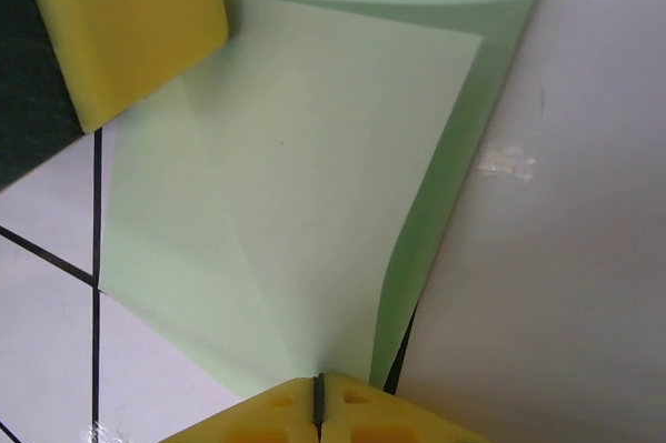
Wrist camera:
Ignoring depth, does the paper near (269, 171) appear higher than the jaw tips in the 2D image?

Yes.

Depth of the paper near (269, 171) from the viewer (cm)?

About 9.6 cm.

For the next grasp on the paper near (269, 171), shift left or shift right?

Left.

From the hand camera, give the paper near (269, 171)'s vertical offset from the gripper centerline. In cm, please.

Up 4.3 cm.

